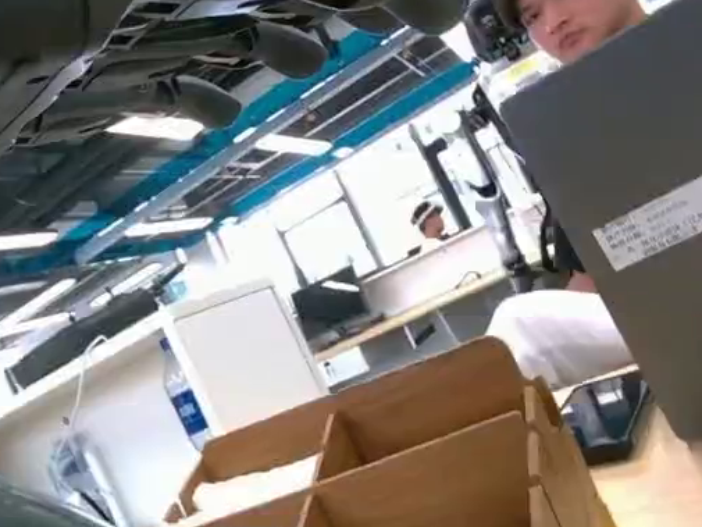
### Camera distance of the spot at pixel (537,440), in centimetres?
Around 22.7 centimetres.

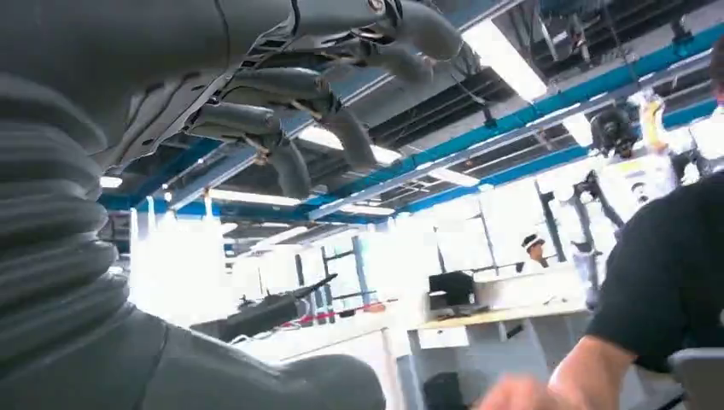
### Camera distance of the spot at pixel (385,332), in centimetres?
Around 58.8 centimetres.

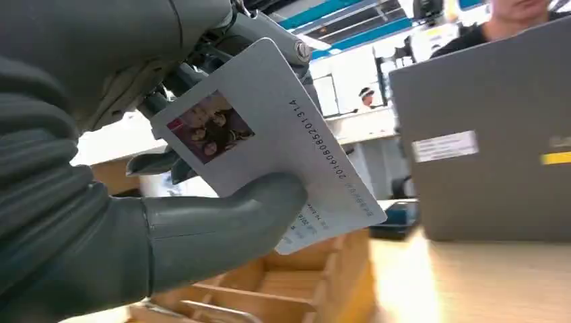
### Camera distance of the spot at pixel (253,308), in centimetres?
Around 23.0 centimetres.

